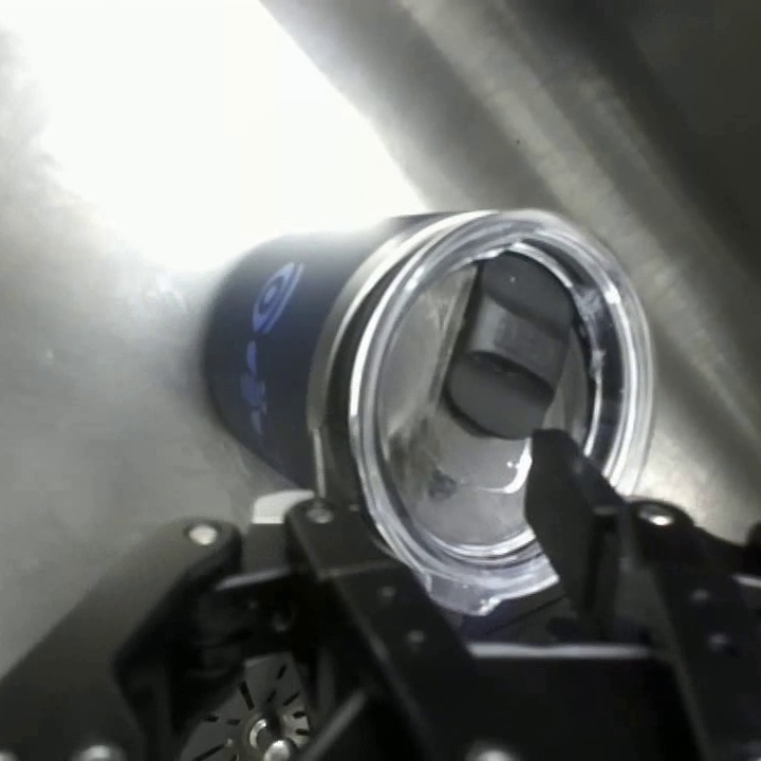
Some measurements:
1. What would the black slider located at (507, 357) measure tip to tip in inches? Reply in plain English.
Roughly 1.6in.
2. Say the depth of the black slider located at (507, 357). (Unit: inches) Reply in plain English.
6.8in.
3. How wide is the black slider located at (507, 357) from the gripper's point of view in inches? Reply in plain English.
Around 1.0in across.
